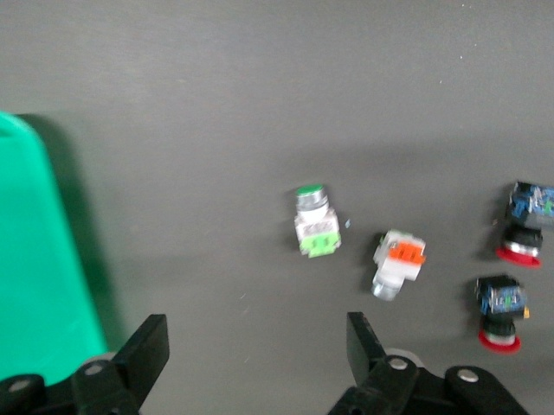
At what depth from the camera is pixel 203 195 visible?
0.327 m

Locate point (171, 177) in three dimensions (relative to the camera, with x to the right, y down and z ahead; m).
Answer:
(-0.103, -0.032, 0.321)

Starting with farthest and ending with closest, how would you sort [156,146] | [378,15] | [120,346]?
[120,346] → [156,146] → [378,15]

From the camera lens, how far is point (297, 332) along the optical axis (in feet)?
1.239

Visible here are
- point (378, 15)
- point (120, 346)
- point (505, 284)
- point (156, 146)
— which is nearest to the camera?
point (378, 15)

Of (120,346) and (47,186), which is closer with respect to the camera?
(47,186)

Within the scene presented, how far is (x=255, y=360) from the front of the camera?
0.390 m

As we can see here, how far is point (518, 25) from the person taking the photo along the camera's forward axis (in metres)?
0.281

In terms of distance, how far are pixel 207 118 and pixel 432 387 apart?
269mm

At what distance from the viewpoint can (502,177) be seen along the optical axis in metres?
0.322

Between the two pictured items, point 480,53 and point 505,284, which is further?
point 505,284

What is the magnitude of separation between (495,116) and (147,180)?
33.0 cm

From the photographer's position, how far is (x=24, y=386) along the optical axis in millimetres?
98

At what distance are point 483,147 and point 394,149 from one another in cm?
8.4

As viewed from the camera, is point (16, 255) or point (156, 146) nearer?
point (156, 146)

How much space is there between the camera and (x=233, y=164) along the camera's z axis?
0.318 meters

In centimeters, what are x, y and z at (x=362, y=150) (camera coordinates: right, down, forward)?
(7.7, -5.7, 31.4)

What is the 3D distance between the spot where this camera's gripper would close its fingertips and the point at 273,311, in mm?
211

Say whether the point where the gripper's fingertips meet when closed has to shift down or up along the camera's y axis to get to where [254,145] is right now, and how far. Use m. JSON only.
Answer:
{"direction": "up", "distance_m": 0.123}

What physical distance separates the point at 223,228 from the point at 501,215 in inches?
11.01

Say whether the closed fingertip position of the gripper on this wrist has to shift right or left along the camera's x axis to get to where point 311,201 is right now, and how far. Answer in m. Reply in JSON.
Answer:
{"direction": "right", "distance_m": 0.039}

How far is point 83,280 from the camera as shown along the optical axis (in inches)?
12.77

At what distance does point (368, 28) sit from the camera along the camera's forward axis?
281 millimetres

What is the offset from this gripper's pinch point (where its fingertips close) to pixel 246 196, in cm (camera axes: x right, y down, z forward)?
(-2.2, -7.6, 16.4)

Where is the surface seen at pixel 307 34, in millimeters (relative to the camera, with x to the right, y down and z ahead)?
(24, -150, 283)

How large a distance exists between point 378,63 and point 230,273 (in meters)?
0.247

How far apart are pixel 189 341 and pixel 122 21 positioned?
0.326m
